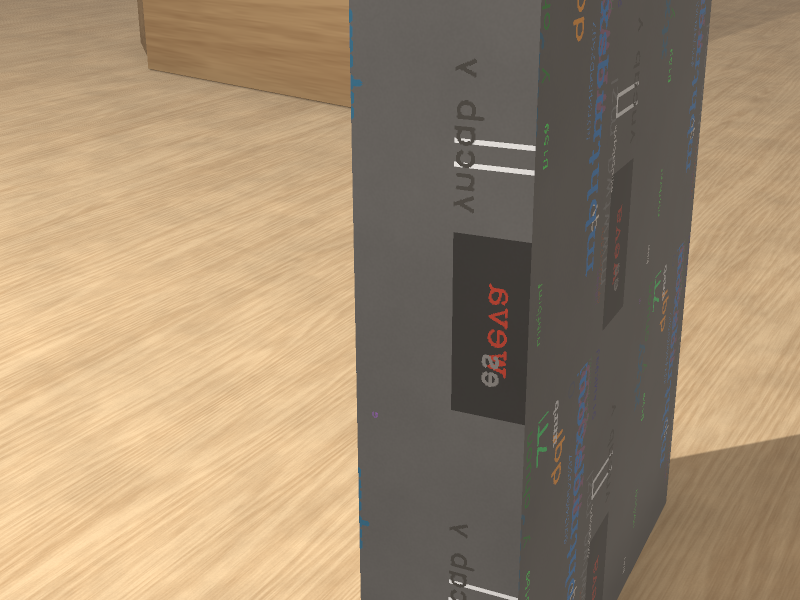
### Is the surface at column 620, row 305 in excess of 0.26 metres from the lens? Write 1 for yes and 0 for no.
1

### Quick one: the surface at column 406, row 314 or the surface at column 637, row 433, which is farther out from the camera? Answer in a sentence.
It's the surface at column 637, row 433.

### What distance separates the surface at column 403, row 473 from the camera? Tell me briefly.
About 0.342 metres from the camera.

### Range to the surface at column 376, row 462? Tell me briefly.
Depth: 0.345 metres.

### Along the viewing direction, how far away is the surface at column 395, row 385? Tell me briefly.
0.332 metres.

